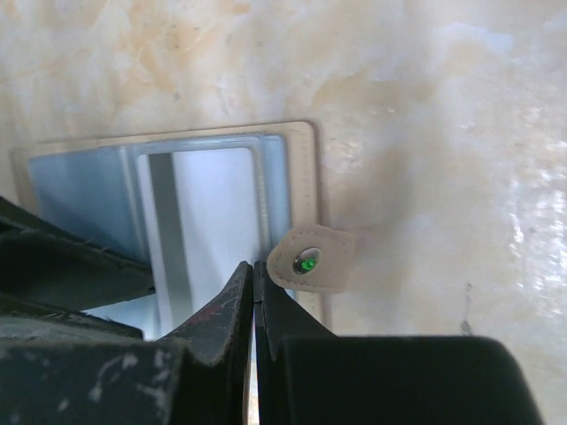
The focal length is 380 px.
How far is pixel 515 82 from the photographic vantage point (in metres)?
0.118

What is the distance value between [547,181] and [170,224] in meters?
0.142

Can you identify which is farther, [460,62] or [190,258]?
[190,258]

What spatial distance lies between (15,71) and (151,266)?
123mm

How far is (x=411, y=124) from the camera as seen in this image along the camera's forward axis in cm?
13.1

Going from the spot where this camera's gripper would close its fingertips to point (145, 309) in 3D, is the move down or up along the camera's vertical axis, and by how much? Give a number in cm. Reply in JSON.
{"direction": "down", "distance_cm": 2.7}

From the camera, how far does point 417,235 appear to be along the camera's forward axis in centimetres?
13.8

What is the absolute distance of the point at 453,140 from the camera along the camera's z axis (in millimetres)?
127

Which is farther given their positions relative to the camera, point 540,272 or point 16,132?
point 16,132

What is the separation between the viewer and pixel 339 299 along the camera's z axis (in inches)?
6.04

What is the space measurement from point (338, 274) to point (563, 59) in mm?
96

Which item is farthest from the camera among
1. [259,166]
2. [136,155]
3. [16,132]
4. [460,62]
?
[16,132]

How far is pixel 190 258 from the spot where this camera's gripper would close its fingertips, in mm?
39

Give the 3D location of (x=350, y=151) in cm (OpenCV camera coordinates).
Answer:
(2.4, -2.2, 13.9)

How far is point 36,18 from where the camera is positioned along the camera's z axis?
17.7cm

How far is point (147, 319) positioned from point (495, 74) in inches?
7.06

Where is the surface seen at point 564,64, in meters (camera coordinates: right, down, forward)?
(0.081, -0.043, 0.113)

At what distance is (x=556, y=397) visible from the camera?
0.133m

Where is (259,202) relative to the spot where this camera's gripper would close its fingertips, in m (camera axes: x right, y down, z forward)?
(0.001, -0.026, 0.005)

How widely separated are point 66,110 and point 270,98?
0.353 ft

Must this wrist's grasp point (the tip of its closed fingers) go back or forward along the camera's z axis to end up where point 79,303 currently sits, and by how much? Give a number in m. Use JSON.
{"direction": "forward", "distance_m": 0.026}

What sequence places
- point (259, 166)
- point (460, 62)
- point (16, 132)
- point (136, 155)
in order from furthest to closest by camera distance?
point (16, 132)
point (136, 155)
point (259, 166)
point (460, 62)

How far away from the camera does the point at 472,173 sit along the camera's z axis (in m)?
0.127

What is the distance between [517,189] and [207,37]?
123 millimetres

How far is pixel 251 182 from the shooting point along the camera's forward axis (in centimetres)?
15.3

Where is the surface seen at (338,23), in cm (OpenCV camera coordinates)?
(1.9, -6.5, 13.2)

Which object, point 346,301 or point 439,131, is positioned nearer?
point 439,131
